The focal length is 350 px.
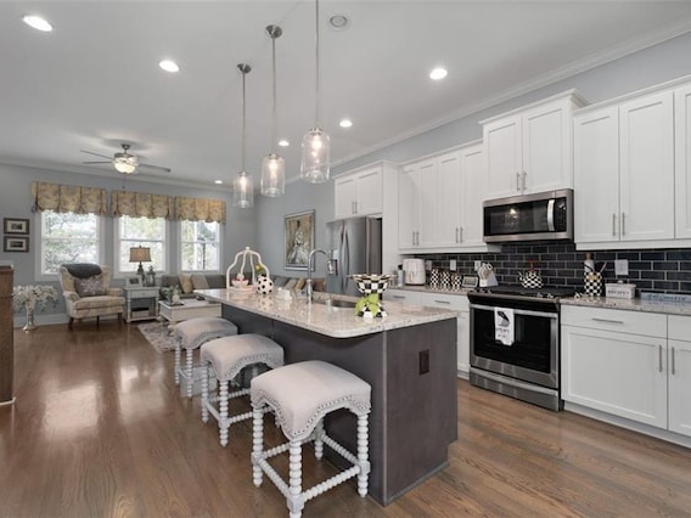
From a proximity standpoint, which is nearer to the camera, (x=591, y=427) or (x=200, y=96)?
(x=591, y=427)

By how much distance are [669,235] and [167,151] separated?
6.03m

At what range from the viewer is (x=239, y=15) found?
2.40m

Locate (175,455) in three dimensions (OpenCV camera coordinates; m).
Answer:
(-1.04, 1.20, 2.08)

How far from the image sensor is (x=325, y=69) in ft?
10.1

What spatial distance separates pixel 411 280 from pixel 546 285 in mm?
1394

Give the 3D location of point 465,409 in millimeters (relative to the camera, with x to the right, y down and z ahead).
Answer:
(946, 1193, 2792)

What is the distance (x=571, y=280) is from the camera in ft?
10.4

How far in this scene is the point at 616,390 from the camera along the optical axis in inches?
97.5

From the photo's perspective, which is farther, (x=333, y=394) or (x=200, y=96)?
(x=200, y=96)

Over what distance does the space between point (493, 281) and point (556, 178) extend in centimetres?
113

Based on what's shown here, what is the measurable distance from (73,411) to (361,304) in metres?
2.50

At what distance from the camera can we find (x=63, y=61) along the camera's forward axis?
9.55 ft

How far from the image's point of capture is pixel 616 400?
2.48 m

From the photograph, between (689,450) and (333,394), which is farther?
(689,450)

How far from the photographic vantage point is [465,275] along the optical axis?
158 inches

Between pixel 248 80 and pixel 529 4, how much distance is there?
2343mm

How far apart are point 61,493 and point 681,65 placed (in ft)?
15.7

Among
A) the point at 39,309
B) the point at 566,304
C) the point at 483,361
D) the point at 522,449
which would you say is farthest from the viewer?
the point at 39,309

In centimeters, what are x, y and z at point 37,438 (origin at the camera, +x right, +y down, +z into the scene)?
(-205, 119, 223)

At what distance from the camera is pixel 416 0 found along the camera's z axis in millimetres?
2297

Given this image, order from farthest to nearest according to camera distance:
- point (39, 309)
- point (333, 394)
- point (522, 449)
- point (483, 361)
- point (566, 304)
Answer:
point (39, 309) > point (483, 361) > point (566, 304) > point (522, 449) > point (333, 394)

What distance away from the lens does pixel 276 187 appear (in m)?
2.85
